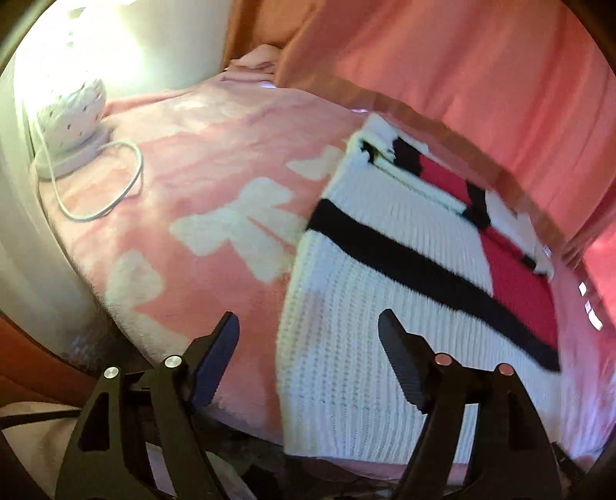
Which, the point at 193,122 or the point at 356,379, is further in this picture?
the point at 193,122

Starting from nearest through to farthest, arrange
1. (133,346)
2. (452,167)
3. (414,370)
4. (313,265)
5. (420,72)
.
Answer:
1. (414,370)
2. (133,346)
3. (313,265)
4. (420,72)
5. (452,167)

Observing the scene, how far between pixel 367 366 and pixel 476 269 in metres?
0.192

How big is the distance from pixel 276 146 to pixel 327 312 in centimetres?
21.6

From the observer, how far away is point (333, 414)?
108mm

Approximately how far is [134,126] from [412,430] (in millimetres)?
458

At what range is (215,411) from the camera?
0.096m

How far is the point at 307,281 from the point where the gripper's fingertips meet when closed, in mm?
30

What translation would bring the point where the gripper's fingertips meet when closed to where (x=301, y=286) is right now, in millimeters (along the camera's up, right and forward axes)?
(10, -4, 24)

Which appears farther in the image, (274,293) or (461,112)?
(461,112)

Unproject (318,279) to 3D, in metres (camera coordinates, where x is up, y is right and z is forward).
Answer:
(-0.020, 0.007, 0.161)

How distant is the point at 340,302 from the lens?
15.5cm

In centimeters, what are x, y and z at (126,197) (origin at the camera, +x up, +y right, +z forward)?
(4.7, -16.5, 16.6)

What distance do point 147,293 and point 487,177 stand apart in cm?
68.0

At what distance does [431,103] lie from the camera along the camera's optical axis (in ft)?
1.308

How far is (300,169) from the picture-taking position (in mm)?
252

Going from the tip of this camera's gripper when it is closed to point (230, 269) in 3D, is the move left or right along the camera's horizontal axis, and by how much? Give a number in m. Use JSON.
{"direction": "left", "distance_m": 0.052}

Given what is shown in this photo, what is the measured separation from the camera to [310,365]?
0.405 ft

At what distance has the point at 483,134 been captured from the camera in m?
0.386

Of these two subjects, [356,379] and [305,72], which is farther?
[305,72]

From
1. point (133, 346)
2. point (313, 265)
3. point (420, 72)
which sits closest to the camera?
point (133, 346)

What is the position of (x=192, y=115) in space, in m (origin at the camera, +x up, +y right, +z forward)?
(0.204, -0.176, 0.290)

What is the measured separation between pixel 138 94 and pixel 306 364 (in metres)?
0.569

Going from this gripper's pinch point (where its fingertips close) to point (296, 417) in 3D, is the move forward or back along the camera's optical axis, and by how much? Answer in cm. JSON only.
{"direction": "back", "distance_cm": 2.8}

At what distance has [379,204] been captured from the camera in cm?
24.4

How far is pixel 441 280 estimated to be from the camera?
0.197 meters

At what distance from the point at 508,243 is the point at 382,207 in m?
0.271
